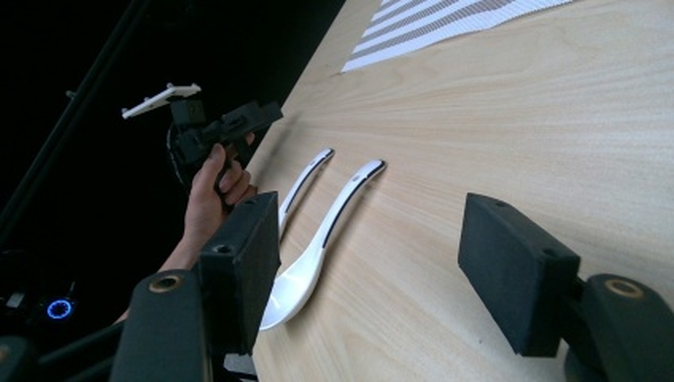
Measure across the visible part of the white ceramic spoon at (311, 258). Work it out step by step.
Real size ≈ 12.7 cm
Opposite edges: (265, 328), (377, 160)
Apparent size = √((377 - 265)² + (328 - 160)²) = 202 px
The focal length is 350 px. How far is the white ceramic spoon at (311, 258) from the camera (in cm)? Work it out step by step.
Distance from the camera = focal length · real size / apparent size = 350 · 12.7 / 202 = 22.0 cm
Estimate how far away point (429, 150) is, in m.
0.198
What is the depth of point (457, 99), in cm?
20.1
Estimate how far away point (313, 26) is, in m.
1.149
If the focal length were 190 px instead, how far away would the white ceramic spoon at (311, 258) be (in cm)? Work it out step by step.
Distance from the camera = focal length · real size / apparent size = 190 · 12.7 / 202 = 11.9 cm
